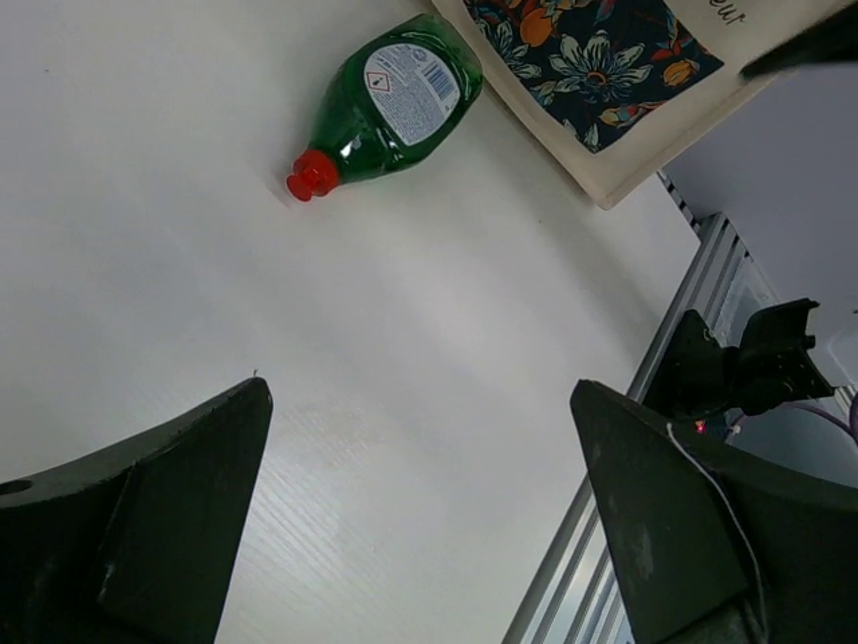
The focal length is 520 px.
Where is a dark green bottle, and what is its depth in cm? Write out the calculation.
Location: (400, 94)
Endpoints: (336, 74), (422, 160)
Apparent span = √((422 - 336)² + (160 - 74)²) = 122 px
Real span ≈ 8.5 cm
Depth = focal length · real span / apparent span = 520 · 8.5 / 122 = 36.2 cm
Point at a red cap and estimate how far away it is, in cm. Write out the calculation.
Location: (314, 177)
Endpoints: (294, 195), (330, 159)
Apparent span = √((330 - 294)² + (195 - 159)²) = 51 px
Real span ≈ 3.4 cm
Depth = focal length · real span / apparent span = 520 · 3.4 / 51 = 34.7 cm
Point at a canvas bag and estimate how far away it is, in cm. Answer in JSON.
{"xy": [618, 83], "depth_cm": 44.1}
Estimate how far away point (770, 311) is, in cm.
49.4
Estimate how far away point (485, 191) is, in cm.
47.9
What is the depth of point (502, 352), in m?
0.444
